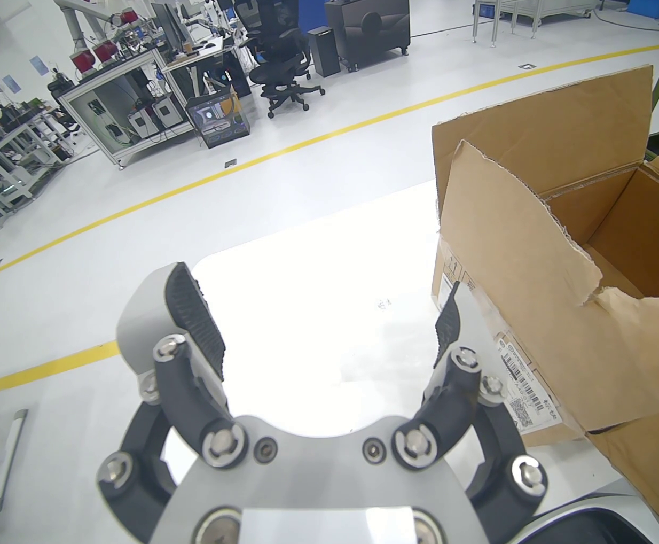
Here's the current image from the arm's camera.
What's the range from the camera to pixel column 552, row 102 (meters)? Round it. Approximately 0.26 m.
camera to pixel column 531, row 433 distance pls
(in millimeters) Approximately 259 mm.
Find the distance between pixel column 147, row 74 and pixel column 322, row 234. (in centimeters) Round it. Approximately 398 cm.
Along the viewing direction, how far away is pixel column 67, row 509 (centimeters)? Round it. Approximately 86 cm.
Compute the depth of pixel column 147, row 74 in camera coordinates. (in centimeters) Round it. Approximately 290 cm.
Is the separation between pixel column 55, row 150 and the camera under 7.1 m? Yes.
